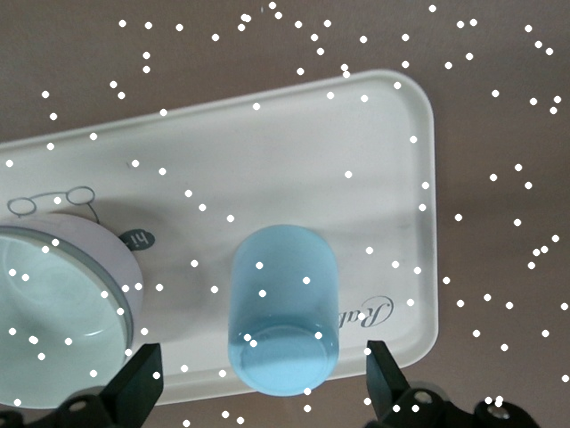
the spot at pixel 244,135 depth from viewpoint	21.0 cm.
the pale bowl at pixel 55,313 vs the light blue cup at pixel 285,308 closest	The light blue cup.
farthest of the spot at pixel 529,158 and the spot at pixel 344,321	The spot at pixel 344,321.
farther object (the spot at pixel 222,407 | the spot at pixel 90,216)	The spot at pixel 222,407.
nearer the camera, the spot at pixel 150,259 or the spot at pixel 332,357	The spot at pixel 332,357.
